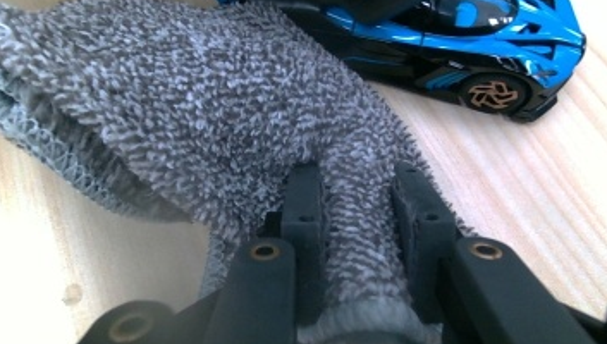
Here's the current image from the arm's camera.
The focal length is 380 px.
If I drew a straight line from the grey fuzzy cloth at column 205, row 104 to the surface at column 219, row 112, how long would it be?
0.3 centimeters
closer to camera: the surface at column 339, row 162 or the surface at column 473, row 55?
the surface at column 339, row 162
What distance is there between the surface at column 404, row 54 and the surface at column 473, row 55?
2.3 centimeters
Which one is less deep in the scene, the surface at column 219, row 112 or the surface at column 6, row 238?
the surface at column 219, row 112
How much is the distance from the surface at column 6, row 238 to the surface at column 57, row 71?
8.9 centimeters
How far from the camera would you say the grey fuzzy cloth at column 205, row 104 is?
8.1 centimeters
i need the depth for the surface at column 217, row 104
8.2 centimeters
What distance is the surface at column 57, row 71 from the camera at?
6.8 centimeters
